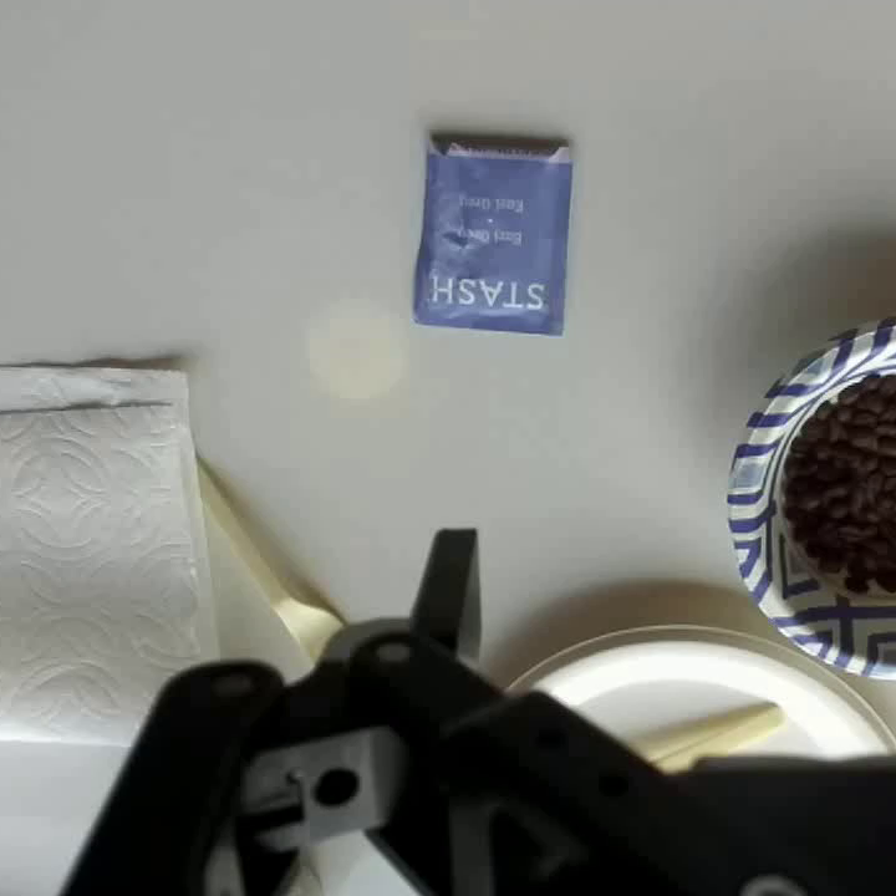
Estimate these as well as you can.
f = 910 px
will need to grip the blue tea packet seen at 495,215, how wide is it
It measures about 0.061 m.

Find the real distance, not the image one, between the chevron-patterned bowl seen at 882,636 and the blue tea packet seen at 495,215.
About 0.244 m, straight-line.

Need depth of the chevron-patterned bowl seen at 882,636 from the camera.
0.393 m from the camera.

Find the distance between the blue tea packet seen at 495,215 and the camera.
Somewhere near 0.384 m.

